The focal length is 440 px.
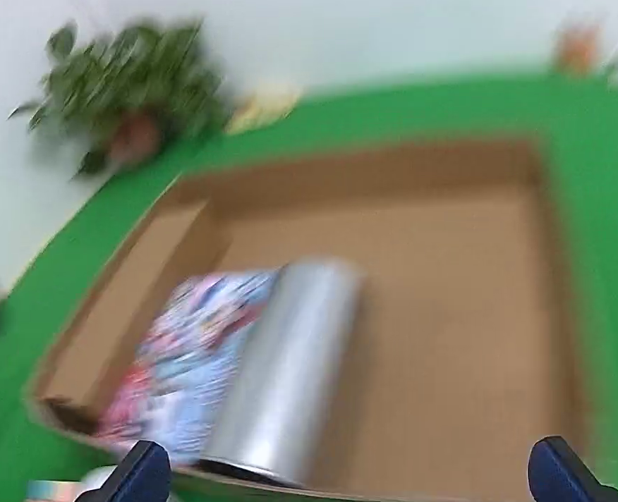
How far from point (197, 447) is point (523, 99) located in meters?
0.659

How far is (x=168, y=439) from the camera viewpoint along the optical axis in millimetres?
269

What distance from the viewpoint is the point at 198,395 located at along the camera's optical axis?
291 millimetres

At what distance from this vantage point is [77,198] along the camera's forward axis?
987 millimetres

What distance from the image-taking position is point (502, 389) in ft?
0.830

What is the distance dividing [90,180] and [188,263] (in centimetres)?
75.1

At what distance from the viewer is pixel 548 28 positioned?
665mm

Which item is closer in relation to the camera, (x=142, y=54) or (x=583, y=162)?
(x=583, y=162)

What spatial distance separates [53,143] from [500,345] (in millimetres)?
1038

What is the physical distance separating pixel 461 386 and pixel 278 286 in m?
0.142

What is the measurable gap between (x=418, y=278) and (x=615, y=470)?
0.216 m

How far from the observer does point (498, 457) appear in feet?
0.723

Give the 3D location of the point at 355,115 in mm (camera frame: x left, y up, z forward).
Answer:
(-77, 238, 739)

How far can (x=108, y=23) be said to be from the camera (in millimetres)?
901

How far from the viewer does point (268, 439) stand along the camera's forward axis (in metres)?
0.218

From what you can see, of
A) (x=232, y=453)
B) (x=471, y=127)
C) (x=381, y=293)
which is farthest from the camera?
(x=471, y=127)

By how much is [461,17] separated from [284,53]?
1.196 ft

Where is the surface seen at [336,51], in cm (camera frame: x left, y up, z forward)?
(-4.7, 41.2, 83.9)

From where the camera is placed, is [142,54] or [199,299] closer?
[199,299]

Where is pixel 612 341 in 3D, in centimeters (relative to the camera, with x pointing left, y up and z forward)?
(-21.9, -5.9, 26.0)

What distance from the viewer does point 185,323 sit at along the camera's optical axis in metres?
0.361

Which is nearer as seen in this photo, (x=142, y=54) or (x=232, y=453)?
(x=232, y=453)

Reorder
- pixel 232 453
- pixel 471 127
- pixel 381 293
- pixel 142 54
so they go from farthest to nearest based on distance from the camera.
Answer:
1. pixel 142 54
2. pixel 471 127
3. pixel 381 293
4. pixel 232 453
